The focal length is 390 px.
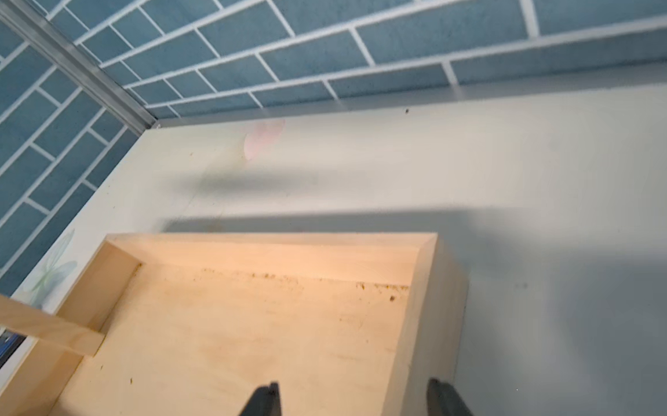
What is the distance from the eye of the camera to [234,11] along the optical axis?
344 mm

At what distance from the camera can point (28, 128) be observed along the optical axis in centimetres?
56.5

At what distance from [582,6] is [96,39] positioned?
57.3cm

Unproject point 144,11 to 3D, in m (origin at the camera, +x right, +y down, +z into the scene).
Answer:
(-0.205, -0.200, 0.415)

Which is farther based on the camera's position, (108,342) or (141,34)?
(141,34)

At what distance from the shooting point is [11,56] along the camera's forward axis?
0.542 m

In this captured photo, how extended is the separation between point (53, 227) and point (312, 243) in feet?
1.878

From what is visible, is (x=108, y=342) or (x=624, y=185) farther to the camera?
(x=108, y=342)

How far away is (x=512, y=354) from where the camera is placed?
0.515 feet

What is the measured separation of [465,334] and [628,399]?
0.189 ft

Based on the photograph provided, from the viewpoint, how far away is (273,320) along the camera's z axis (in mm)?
235

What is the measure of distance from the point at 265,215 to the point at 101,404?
0.161 meters

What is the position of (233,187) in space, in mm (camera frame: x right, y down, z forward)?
(-89, -18, 352)

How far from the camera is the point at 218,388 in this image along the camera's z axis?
22.9 cm

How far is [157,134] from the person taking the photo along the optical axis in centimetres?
55.7

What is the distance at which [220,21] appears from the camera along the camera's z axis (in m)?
0.364

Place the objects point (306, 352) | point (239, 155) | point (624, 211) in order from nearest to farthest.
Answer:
point (624, 211), point (306, 352), point (239, 155)

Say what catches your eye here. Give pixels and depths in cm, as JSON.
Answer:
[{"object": "pale wooden jewelry display stand", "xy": [232, 329], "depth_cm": 25.0}]
